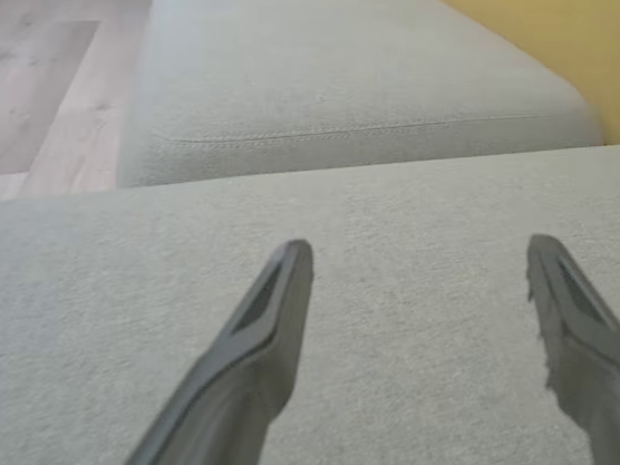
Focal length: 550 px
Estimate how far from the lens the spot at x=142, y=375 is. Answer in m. 0.250 metres
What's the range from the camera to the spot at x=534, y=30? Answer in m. 0.801 metres
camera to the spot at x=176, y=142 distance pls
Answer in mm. 561 millimetres
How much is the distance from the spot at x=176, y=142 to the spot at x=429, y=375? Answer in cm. 40.2 centimetres
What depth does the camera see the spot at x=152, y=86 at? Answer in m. 0.655 metres
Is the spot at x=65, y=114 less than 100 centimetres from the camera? nope
